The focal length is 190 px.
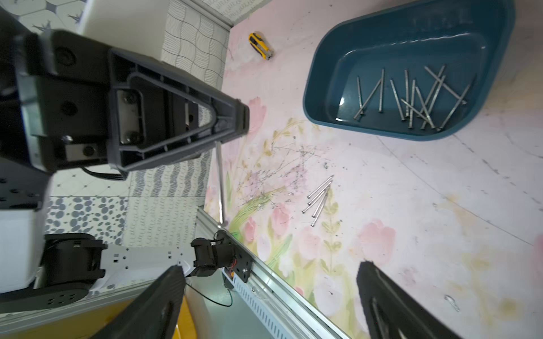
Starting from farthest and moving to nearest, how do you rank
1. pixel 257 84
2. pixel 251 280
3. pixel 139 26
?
pixel 257 84
pixel 251 280
pixel 139 26

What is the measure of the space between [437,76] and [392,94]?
56 millimetres

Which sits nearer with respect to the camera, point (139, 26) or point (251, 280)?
point (139, 26)

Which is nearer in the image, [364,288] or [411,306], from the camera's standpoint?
[411,306]

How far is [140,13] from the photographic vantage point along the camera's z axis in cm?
12.1

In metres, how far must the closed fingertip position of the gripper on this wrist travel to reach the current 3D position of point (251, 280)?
0.507

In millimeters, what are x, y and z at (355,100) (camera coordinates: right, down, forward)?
(163, -115, 360)

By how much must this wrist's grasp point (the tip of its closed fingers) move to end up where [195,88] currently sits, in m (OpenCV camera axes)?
(-0.040, -0.089, 0.007)

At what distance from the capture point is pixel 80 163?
111mm

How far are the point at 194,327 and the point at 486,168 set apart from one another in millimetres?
946

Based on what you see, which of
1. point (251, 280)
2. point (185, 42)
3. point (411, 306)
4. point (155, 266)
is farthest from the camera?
point (185, 42)

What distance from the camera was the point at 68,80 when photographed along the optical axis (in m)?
0.098

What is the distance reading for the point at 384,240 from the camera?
30.7 cm

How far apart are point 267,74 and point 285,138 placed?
0.207 metres

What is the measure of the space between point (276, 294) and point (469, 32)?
0.566m

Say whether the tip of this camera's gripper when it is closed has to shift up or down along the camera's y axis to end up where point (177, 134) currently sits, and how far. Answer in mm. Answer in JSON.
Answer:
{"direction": "up", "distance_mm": 71}

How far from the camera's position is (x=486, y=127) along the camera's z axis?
23.6 centimetres

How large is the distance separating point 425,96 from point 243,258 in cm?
53.7

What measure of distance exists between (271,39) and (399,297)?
0.633 metres

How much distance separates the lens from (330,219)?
38.0 centimetres

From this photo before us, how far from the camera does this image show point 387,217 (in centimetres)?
30.7

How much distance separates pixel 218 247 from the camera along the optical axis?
57.5 centimetres

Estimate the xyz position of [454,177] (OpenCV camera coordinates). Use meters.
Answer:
(0.248, 0.015, 0.254)

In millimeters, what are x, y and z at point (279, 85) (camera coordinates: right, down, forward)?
(29, -207, 524)

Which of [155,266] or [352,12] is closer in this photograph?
[352,12]

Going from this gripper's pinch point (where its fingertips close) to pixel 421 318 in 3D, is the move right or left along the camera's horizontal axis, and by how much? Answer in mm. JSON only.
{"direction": "right", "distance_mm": 49}

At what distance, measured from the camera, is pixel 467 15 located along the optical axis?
235 mm
